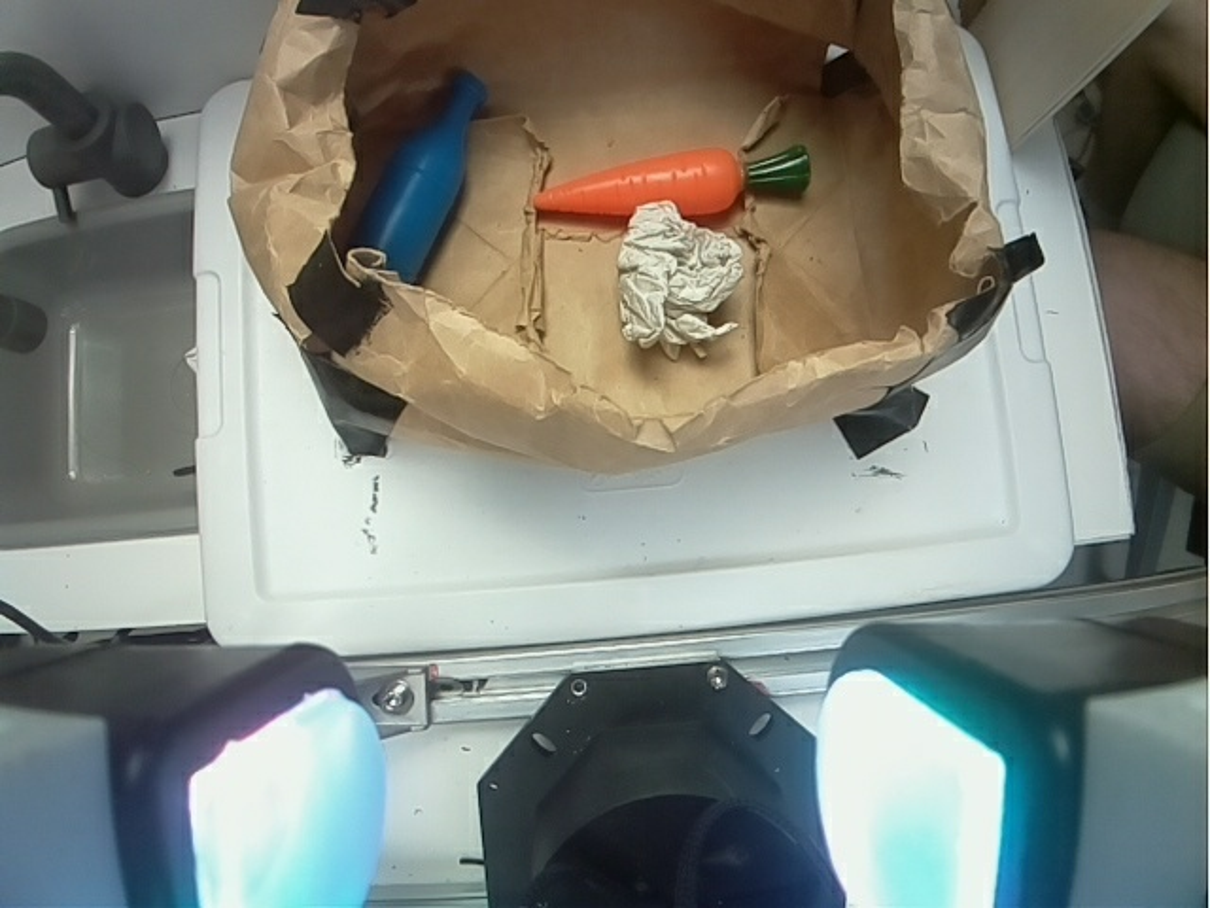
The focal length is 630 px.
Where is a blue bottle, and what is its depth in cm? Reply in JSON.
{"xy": [418, 180], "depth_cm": 27.5}
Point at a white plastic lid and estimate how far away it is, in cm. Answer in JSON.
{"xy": [624, 521], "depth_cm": 28.7}
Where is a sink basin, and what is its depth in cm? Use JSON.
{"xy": [86, 379], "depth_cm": 32.3}
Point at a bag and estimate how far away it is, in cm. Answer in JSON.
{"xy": [570, 405], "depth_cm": 16.3}
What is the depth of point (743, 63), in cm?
29.6
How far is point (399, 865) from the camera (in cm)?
28.1
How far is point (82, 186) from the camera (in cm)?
32.3
